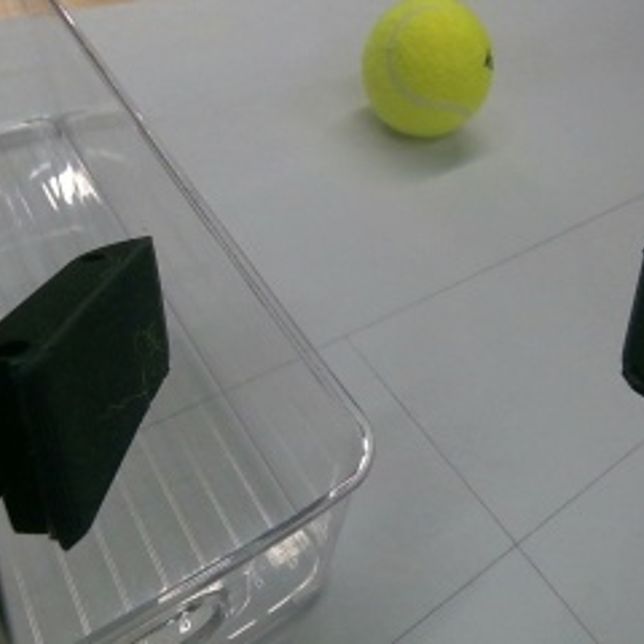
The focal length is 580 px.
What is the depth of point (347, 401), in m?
0.190
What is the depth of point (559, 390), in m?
0.215
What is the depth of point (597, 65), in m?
0.398
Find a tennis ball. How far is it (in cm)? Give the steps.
Pixel: (427, 60)
Opposite edges: (363, 68), (492, 68)
Span in the image = 492 - 363 = 129 px
Physical span ~ 6.2 cm
Distance from the camera = focal length * physical span / span in the image = 580 * 6.2 / 129 = 27.9 cm
